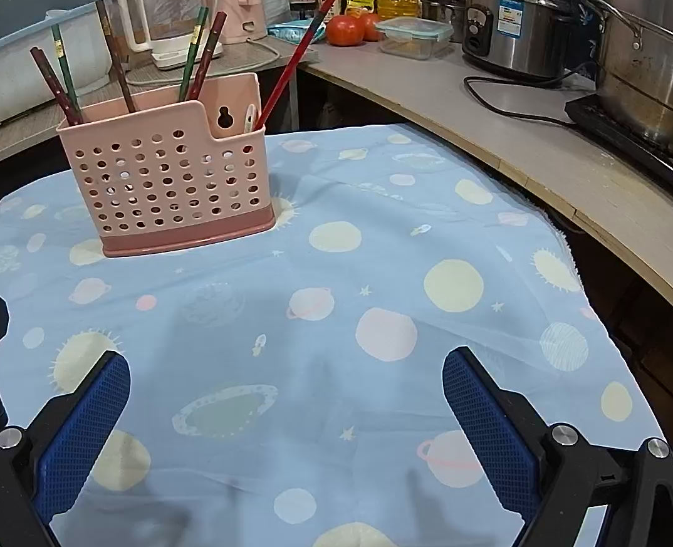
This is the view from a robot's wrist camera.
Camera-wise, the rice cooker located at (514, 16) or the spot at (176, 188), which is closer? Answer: The spot at (176, 188).
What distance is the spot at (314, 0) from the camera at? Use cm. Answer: 89.6 centimetres.
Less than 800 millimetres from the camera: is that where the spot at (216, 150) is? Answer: Yes.
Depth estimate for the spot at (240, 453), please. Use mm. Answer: 225 millimetres.
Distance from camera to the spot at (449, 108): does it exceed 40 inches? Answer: No.
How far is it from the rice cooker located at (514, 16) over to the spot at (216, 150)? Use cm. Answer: 64.5 centimetres.
